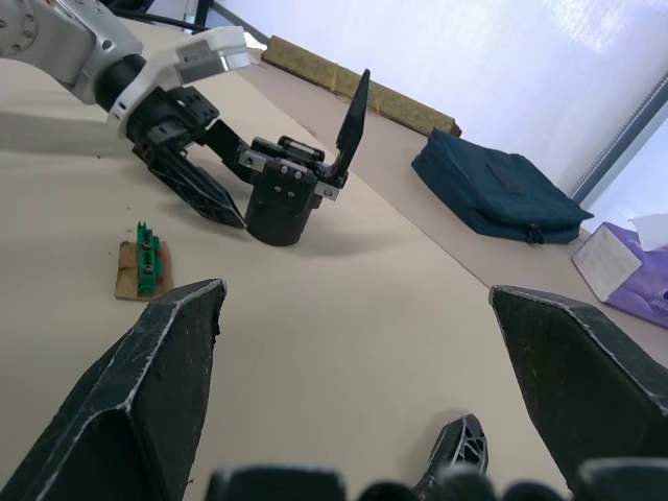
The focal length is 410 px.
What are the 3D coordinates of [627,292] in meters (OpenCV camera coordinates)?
(0.328, 0.050, 0.455)

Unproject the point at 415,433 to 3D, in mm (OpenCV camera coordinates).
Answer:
(45, 102, 225)

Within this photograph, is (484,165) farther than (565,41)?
No

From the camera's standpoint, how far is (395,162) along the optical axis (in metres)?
0.593

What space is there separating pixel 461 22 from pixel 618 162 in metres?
0.484

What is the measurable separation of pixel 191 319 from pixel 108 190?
250 mm

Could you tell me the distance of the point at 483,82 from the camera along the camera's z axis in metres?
0.961

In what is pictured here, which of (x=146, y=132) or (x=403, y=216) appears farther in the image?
(x=403, y=216)

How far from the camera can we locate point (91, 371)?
0.204 feet

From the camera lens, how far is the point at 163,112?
28.9 centimetres

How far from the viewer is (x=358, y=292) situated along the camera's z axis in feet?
1.008

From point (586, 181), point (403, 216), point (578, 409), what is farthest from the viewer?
point (586, 181)

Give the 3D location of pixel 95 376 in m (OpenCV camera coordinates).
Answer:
(-0.036, 0.019, 0.061)

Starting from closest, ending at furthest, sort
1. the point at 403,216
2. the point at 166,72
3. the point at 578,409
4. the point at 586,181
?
1. the point at 578,409
2. the point at 166,72
3. the point at 403,216
4. the point at 586,181

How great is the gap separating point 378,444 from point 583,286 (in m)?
0.392

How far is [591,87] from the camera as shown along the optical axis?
844 millimetres

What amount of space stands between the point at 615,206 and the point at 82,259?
3.046ft

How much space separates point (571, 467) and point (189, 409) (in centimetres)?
7.1

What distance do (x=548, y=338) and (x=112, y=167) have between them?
12.56 inches

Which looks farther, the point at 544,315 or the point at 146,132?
the point at 146,132

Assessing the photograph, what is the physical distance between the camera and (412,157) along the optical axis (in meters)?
0.647

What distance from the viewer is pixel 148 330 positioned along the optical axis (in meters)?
0.069

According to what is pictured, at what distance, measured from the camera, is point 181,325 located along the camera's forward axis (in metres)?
0.074
